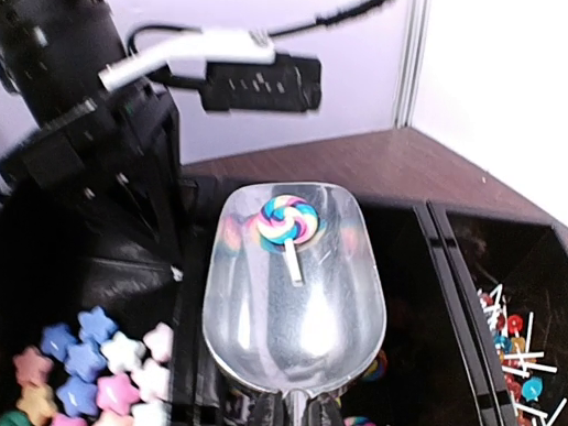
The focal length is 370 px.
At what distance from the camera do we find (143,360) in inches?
7.20

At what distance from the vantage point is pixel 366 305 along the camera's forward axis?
122 mm

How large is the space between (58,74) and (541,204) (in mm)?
593

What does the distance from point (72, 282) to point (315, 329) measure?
171mm

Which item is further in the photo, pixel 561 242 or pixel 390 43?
pixel 390 43

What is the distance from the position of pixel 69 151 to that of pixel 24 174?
28 mm

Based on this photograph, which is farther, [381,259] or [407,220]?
[381,259]

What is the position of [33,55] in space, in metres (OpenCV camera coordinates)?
(-0.107, -0.067, 0.125)

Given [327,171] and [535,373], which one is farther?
[327,171]

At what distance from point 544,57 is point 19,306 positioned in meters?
0.632

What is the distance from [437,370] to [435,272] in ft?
0.159

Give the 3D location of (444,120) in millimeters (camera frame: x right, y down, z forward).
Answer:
(292, -168, 625)

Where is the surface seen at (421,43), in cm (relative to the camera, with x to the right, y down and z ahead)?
(25.5, -31.6, 61.6)

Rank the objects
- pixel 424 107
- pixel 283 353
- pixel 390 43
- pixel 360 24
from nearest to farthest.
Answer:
pixel 283 353 < pixel 360 24 < pixel 390 43 < pixel 424 107

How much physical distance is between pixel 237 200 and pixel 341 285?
0.055 meters

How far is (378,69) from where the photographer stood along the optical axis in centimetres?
63.4

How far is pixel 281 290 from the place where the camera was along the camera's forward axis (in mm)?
134

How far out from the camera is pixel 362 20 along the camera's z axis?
56.3 cm

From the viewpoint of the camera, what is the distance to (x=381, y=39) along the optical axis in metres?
0.600

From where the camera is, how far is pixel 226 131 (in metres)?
0.537

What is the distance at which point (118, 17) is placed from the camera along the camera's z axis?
1.278 feet

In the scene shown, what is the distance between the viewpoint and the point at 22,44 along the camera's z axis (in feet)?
0.396

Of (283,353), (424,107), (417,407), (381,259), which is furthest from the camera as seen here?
(424,107)
